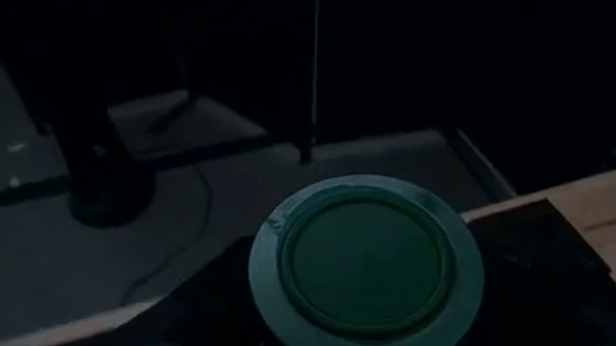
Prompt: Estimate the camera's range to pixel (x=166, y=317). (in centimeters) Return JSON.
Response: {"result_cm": 6.7}

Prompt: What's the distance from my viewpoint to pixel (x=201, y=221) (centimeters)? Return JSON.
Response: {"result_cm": 137.1}

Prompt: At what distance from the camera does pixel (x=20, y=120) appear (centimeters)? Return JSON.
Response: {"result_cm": 171.6}

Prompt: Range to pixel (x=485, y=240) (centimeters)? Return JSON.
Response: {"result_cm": 27.8}

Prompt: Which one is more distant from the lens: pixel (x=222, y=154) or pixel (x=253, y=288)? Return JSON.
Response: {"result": "pixel (x=222, y=154)"}

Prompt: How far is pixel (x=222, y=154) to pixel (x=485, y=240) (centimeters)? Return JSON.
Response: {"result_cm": 136.4}

